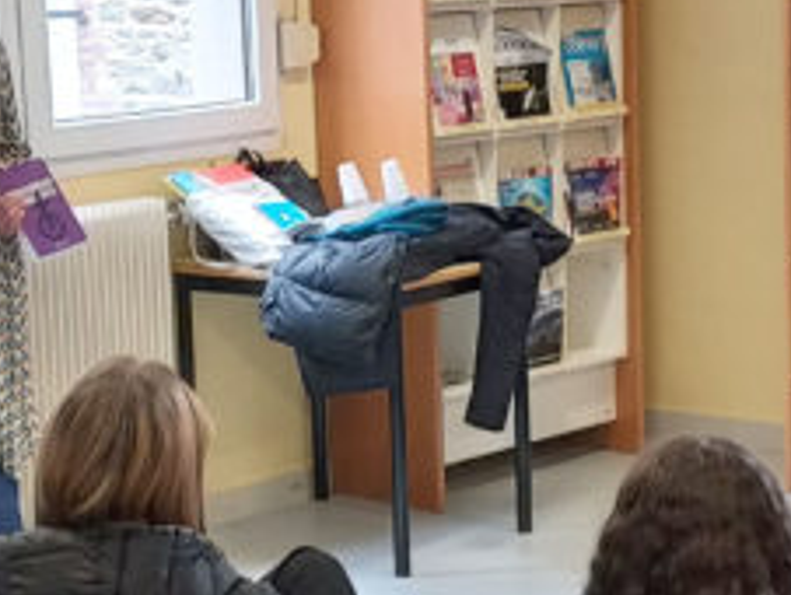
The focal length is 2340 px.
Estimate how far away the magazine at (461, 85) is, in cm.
609.0
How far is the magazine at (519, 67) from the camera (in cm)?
625.4
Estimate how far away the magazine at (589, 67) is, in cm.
644.9
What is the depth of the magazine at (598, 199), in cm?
652.0
